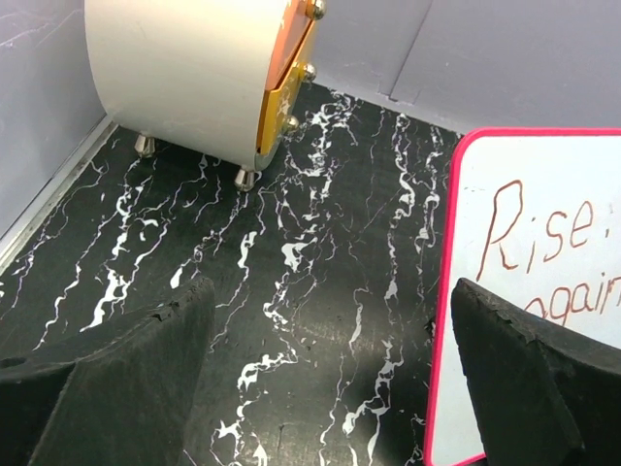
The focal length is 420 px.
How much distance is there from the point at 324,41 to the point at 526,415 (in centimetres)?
68.3

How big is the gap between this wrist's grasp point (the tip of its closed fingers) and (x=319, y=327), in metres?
0.308

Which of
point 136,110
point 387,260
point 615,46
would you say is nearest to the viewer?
point 136,110

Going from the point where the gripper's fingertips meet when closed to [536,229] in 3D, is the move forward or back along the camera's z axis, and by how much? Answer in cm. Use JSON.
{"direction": "forward", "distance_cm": 17.4}

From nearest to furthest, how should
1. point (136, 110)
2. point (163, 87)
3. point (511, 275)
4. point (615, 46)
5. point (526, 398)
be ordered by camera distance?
1. point (526, 398)
2. point (511, 275)
3. point (163, 87)
4. point (136, 110)
5. point (615, 46)

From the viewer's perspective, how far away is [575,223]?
0.340 metres

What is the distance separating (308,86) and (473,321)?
2.077ft

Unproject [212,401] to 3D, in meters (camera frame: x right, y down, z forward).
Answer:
(-0.088, 0.152, 0.381)

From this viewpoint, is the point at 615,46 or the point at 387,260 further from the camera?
the point at 615,46

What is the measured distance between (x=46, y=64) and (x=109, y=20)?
139 millimetres

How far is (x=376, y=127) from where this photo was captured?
67.3 cm

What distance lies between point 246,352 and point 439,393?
0.186 meters

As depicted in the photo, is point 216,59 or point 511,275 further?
point 216,59

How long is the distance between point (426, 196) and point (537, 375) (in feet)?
1.777

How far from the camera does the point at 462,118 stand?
2.395 ft

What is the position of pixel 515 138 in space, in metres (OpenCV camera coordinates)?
(0.148, -0.068, 0.291)

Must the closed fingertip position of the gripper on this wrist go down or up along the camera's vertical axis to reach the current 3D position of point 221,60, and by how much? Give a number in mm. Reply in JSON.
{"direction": "up", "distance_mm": 168}

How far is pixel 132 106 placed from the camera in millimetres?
428

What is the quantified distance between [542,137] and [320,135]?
0.372 m

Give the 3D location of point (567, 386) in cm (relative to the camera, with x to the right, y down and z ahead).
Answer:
(4.5, 2.7, 7.0)

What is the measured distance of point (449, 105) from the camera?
71.6 cm

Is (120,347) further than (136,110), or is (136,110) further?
(136,110)

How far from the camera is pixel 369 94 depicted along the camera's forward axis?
72.0 centimetres

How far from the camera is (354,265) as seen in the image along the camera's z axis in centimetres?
50.3

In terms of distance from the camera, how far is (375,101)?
0.714 meters

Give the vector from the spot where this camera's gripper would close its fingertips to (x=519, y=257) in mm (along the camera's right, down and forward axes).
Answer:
(160, 1, 176)

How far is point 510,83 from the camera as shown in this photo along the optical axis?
667mm
